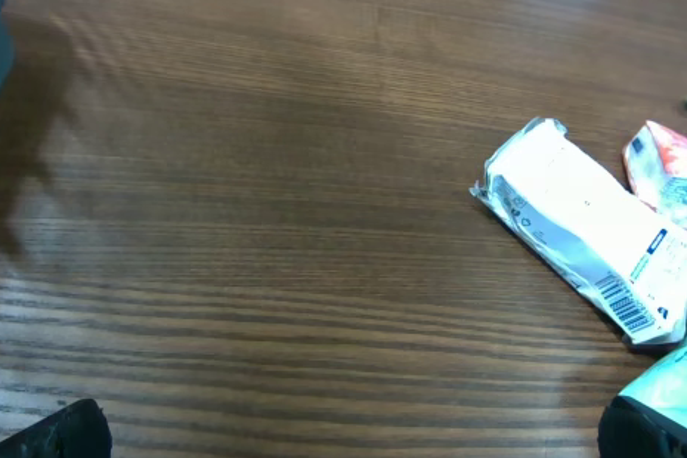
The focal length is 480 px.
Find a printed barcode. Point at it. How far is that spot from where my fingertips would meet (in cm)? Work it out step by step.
Where the fingertips would meet: pixel (353, 424), depth ≈ 9.5 cm
Printed barcode: pixel (622, 302), depth ≈ 23.2 cm
Forward = object depth - fingertip depth = 23.2 - 9.5 = 13.7 cm
Right of the fingertips ≈ 13.0 cm
Down from the fingertips ≈ -1.1 cm
Straight-line distance = sqrt(forward^2 + right^2 + down^2) = sqrt(13.7^2 + 13.0^2 + (-1.1)^2) = 18.9 cm
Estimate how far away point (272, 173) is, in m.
0.245
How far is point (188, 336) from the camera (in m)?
0.196
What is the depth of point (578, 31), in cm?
37.7
